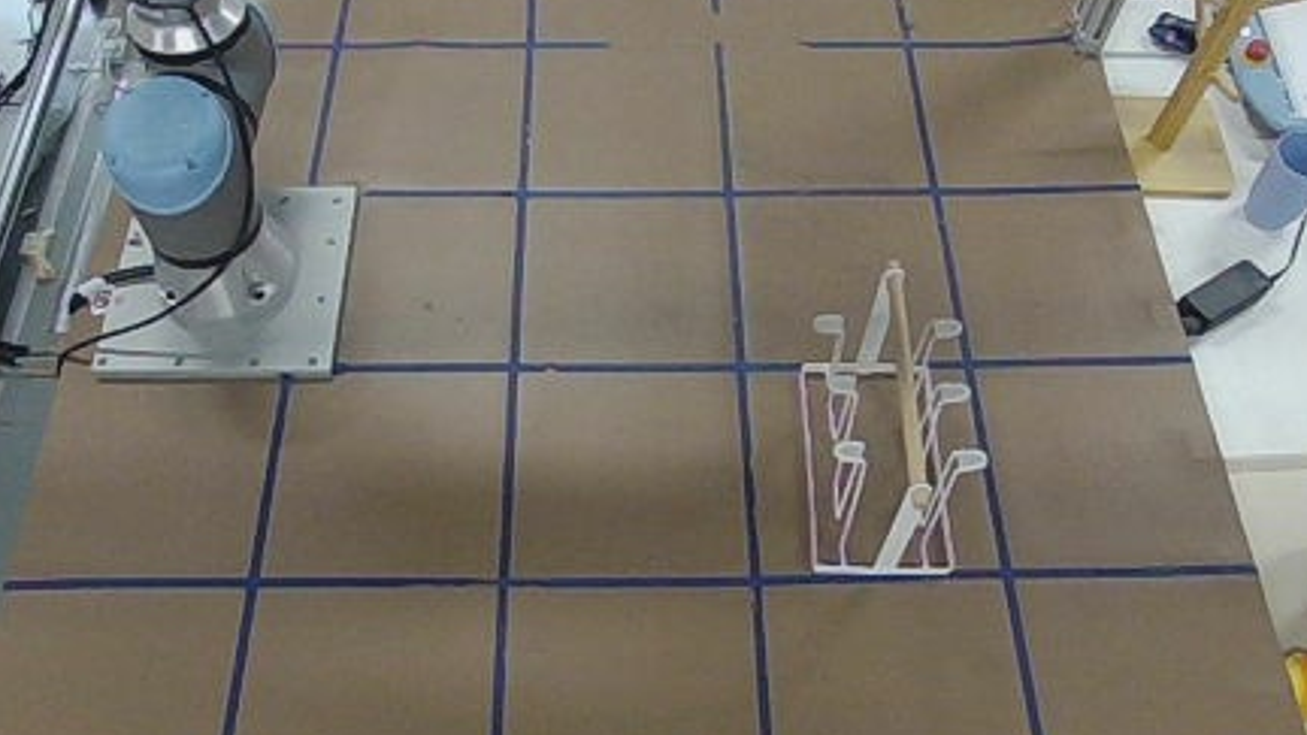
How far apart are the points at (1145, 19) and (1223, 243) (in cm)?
38.5
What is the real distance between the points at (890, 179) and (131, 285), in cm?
86.9
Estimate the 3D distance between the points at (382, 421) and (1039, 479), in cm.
67.0
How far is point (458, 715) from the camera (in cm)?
100.1
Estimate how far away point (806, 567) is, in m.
1.065
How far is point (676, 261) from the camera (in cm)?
125.3
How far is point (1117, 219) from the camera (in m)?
1.271
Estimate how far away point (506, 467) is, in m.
1.122
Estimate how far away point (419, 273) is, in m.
1.244
